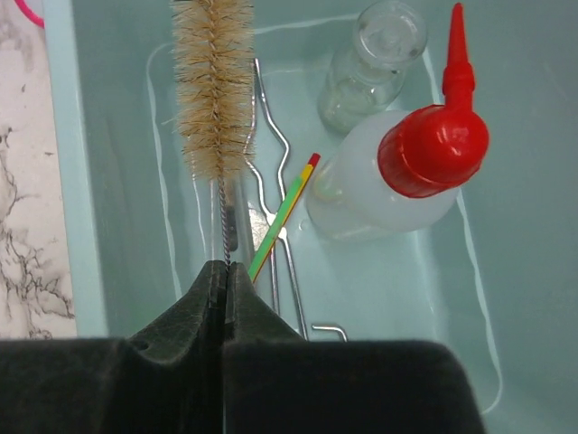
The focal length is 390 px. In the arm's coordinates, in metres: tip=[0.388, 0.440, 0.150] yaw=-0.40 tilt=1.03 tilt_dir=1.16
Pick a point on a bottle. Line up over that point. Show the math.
Bottle: at (382, 192)
Where the gripper would land: (233, 274)
Error right in the picture ≈ 0.067 m
Error up in the picture ≈ 0.034 m
Picture right, in the arm's axes = (cos(yaw), sin(yaw)) = (cos(-0.40), sin(-0.40)) = (0.921, -0.389)
Picture up, in the arm's axes = (-sin(yaw), cos(yaw)) = (0.389, 0.921)
Move = error right × picture right + error up × picture up = 0.067 × (0.921, -0.389) + 0.034 × (0.389, 0.921) = (0.075, 0.005) m
Target = tip + move = (0.388, 0.440) + (0.075, 0.005) = (0.463, 0.445) m
Length of the move = √(0.075² + 0.005²) = 0.075 m
Lined up to begin with (within 0.02 m)? 0.075 ≥ 0.02, so no
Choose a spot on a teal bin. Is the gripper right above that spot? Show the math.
Teal bin: at (494, 284)
Where the gripper would land: (233, 274)
Error right in the picture ≈ 0.149 m
Error up in the picture ≈ -0.008 m
Picture right, in the arm's axes = (cos(yaw), sin(yaw)) = (cos(-0.40), sin(-0.40)) = (0.921, -0.389)
Picture up, in the arm's axes = (-sin(yaw), cos(yaw)) = (0.389, 0.921)
Move = error right × picture right + error up × picture up = 0.149 × (0.921, -0.389) + (-0.008) × (0.389, 0.921) = (0.134, -0.065) m
Target = tip + move = (0.388, 0.440) + (0.134, -0.065) = (0.522, 0.375) m
Length of the move = √(0.134² + (-0.065)²) = 0.149 m
Lined up (within 0.02 m)? 0.149 ≥ 0.02, so no
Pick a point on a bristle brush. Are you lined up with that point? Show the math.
Bristle brush: at (212, 22)
Where the gripper would land: (233, 274)
Error right in the picture ≈ -0.004 m
Error up in the picture ≈ 0.078 m
Picture right, in the arm's axes = (cos(yaw), sin(yaw)) = (cos(-0.40), sin(-0.40)) = (0.921, -0.389)
Picture up, in the arm's axes = (-sin(yaw), cos(yaw)) = (0.389, 0.921)
Move = error right × picture right + error up × picture up = -0.004 × (0.921, -0.389) + 0.078 × (0.389, 0.921) = (0.027, 0.073) m
Target = tip + move = (0.388, 0.440) + (0.027, 0.073) = (0.415, 0.513) m
Length of the move = √(0.027² + 0.073²) = 0.078 m
Lined up (within 0.02 m)? 0.078 ≥ 0.02, so no
